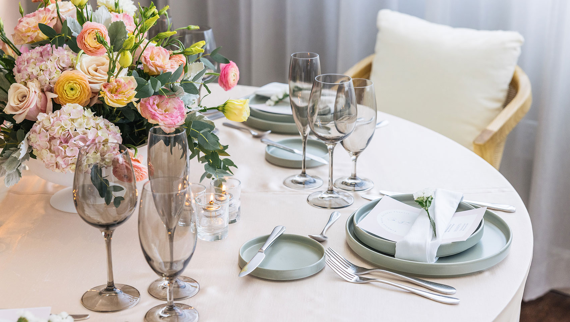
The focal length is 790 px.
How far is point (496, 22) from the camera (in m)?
2.296
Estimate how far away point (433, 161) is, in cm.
148.4
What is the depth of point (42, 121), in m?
1.155
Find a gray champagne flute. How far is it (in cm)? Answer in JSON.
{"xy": [299, 110], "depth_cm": 137.1}
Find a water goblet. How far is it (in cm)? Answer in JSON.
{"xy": [106, 213], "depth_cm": 101.1}
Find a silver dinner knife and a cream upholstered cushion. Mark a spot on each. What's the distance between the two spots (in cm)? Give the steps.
Silver dinner knife: at (471, 202), depth ≈ 128.3 cm
Cream upholstered cushion: at (443, 73), depth ≈ 208.1 cm
Offset across the image ≈ 31.8 cm
Depth offset = 208.1 - 128.3 = 79.8 cm
Distance = sqrt(offset across the image^2 + depth offset^2) = sqrt(31.8^2 + 79.8^2) = 85.9 cm
